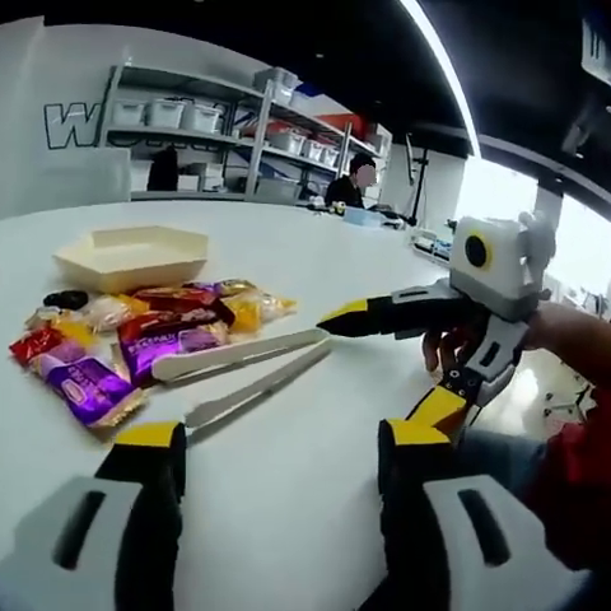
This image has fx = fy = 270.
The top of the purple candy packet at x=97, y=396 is 19 mm above the table.
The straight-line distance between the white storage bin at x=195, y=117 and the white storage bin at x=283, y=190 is 1054 mm.
